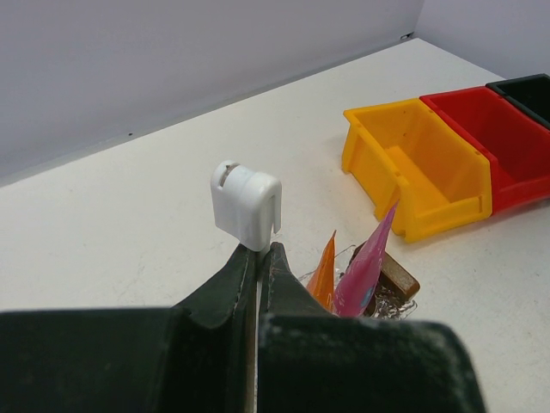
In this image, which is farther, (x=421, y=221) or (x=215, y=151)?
(x=215, y=151)

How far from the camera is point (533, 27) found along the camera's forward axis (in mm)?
638

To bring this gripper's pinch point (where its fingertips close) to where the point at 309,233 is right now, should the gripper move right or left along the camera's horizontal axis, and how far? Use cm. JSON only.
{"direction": "right", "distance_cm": 4.9}

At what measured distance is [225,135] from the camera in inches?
20.28

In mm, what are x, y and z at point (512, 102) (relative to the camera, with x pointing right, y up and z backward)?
(335, 150, -467)

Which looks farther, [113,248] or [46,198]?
[46,198]

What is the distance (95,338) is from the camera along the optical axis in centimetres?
3.2

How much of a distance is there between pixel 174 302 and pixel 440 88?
611mm

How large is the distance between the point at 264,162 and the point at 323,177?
86 mm

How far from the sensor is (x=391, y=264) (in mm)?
286

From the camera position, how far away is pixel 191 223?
40.7 centimetres

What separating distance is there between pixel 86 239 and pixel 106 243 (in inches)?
0.96

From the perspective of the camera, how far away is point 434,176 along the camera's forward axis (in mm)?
460

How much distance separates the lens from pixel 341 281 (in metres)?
0.253

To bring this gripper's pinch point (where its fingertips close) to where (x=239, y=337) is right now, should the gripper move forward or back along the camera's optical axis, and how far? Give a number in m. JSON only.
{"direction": "back", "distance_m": 0.107}

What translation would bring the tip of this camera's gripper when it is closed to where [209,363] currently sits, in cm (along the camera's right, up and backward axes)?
(-0.5, -0.6, 9.9)

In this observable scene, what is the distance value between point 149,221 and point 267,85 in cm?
37.6

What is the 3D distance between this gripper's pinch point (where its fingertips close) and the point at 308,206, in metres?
0.289

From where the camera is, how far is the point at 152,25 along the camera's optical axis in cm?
45.4

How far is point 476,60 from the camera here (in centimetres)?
73.8

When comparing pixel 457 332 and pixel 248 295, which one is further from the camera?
pixel 457 332

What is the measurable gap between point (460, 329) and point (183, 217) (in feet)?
1.071

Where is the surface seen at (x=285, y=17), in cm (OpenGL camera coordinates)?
(2.2, 33.1, -57.8)

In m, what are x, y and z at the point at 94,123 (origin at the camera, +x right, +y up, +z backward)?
(-0.263, 0.128, -0.494)

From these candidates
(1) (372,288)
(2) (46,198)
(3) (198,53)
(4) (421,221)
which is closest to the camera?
(1) (372,288)

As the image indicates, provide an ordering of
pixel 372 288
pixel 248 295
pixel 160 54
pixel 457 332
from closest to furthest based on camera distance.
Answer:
pixel 248 295 → pixel 372 288 → pixel 457 332 → pixel 160 54

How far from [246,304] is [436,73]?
0.746 m
